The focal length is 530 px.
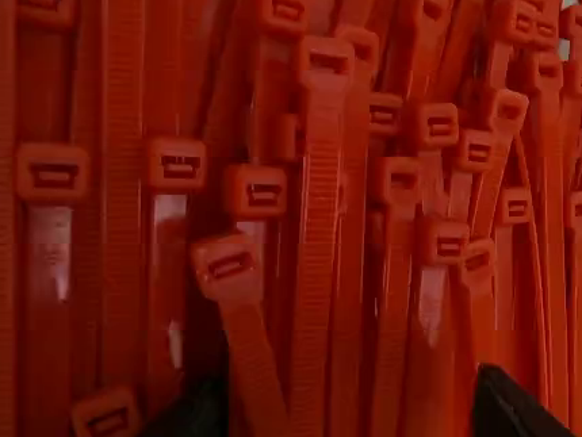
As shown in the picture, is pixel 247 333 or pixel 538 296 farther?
pixel 538 296

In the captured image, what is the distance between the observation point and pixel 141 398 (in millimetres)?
87

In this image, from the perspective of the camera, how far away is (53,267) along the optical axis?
0.080m

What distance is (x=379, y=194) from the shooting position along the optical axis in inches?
3.76

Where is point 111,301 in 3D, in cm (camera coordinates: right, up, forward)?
(-2.7, -1.2, 8.3)

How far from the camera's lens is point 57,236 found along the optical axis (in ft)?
0.261

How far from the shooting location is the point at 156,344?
3.38 inches

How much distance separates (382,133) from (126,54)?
0.045 metres

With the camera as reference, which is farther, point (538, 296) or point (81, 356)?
point (538, 296)

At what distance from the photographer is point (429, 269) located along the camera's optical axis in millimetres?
100

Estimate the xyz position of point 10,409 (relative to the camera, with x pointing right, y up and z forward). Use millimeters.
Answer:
(-39, -26, 78)

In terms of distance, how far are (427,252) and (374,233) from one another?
0.42 inches

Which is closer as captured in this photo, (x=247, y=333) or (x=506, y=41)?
(x=247, y=333)

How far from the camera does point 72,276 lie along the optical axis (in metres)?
0.082

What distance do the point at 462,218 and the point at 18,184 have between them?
78mm

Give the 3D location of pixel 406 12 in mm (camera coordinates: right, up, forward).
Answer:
(22, 40, 99)

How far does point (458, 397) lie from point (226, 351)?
0.052 metres

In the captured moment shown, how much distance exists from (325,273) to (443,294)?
0.088 feet

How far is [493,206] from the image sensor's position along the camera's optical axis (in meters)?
0.109

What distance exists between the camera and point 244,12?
0.293 ft

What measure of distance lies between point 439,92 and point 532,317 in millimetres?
56
